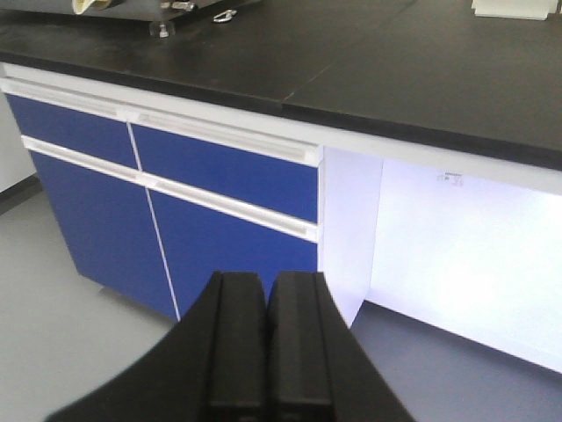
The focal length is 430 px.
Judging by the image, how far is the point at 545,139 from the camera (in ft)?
1.542

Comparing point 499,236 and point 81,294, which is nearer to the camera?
point 499,236

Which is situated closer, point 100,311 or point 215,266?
point 215,266

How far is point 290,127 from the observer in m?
0.618

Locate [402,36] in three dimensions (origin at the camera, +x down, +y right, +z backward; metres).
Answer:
(-0.283, 0.240, -0.797)

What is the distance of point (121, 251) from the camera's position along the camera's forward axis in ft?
3.573

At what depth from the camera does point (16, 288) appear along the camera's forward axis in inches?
60.29

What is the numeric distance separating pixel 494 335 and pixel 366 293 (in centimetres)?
33.6

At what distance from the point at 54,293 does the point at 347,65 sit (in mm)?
1269

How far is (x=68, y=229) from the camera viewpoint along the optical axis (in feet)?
3.925

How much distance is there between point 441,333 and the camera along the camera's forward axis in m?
1.190

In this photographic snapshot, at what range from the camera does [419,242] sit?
117.2 centimetres

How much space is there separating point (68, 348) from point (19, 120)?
66.1 centimetres

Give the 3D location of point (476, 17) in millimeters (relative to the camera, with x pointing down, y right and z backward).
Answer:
(-339, 399, -850)

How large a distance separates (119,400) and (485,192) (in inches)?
40.44

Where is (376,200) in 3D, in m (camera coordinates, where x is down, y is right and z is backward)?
(0.024, 0.269, -1.110)

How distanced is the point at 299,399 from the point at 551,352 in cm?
127.8

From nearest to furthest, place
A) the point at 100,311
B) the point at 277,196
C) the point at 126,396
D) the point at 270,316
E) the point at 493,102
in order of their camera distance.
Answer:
the point at 126,396
the point at 270,316
the point at 493,102
the point at 277,196
the point at 100,311

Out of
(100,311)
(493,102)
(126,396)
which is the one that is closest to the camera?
(126,396)

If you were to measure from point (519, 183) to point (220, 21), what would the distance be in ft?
2.165

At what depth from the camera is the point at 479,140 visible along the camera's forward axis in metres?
0.488

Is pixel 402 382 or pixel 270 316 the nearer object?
pixel 270 316

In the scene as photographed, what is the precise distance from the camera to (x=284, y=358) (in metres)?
0.083
